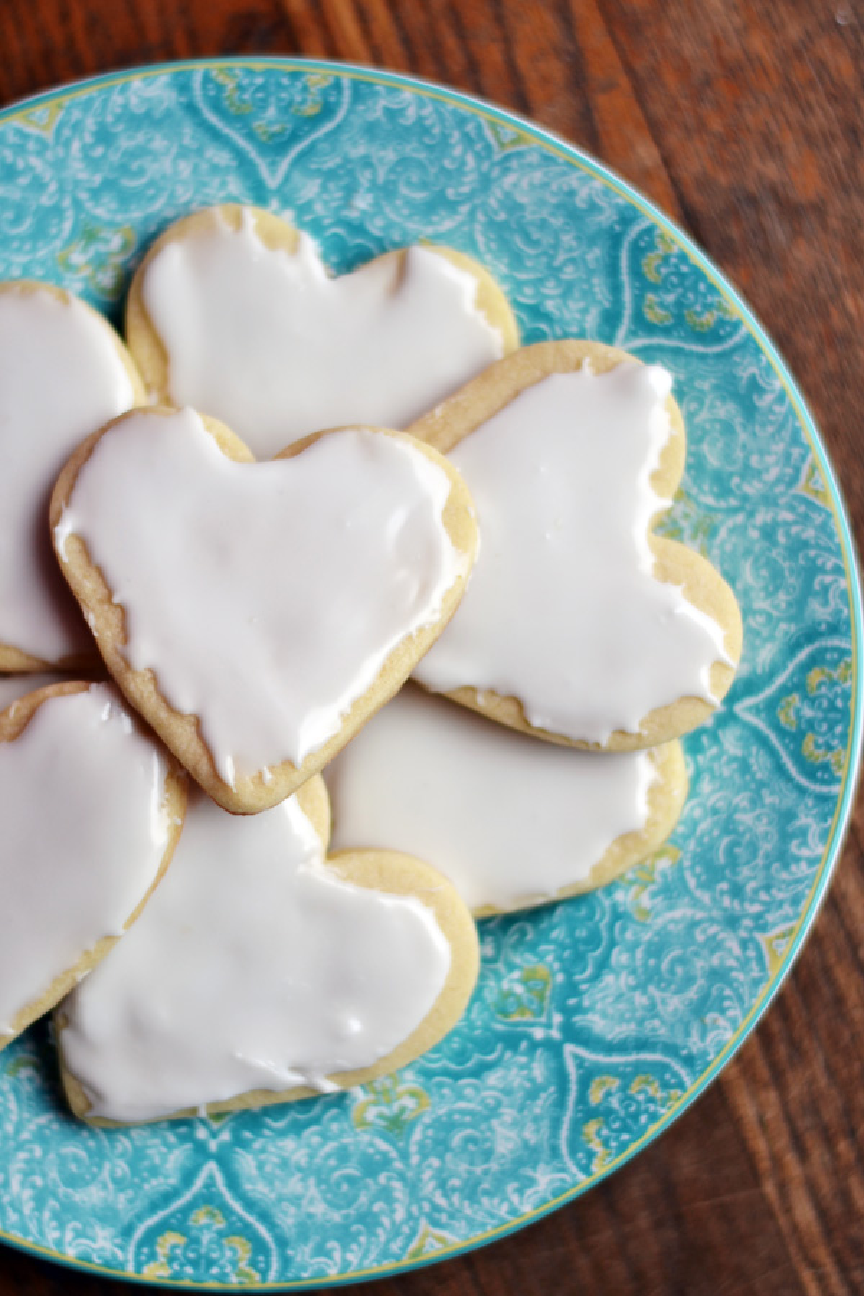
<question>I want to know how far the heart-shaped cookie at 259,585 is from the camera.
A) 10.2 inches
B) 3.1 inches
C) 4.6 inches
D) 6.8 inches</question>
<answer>A) 10.2 inches</answer>
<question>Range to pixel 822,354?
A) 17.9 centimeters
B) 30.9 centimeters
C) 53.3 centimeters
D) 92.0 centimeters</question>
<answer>B) 30.9 centimeters</answer>
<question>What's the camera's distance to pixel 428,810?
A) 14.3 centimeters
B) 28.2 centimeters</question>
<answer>B) 28.2 centimeters</answer>
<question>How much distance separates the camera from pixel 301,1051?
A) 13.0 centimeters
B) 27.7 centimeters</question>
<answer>B) 27.7 centimeters</answer>
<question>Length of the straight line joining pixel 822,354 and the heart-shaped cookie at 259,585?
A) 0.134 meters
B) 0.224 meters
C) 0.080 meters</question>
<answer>A) 0.134 meters</answer>
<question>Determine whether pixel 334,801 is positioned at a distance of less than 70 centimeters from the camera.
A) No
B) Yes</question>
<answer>B) Yes</answer>
